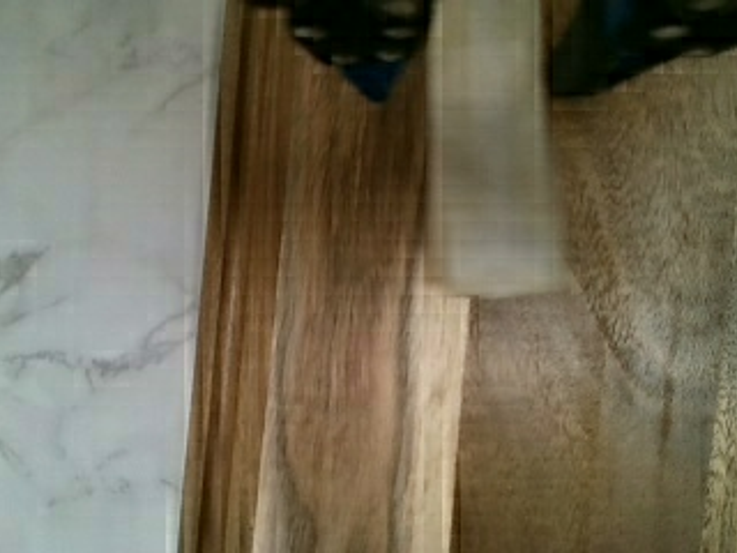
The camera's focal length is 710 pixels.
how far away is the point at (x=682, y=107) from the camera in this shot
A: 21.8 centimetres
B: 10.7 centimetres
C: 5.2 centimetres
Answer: A
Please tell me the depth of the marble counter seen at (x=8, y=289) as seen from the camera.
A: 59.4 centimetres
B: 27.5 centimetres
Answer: B
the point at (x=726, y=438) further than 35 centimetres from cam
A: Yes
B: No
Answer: B
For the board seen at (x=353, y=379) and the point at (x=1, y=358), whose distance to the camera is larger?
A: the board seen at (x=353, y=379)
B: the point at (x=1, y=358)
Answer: B
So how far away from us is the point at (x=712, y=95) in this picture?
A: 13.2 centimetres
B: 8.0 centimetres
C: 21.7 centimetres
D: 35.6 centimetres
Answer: C
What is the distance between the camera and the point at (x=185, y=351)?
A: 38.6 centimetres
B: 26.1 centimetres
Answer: B
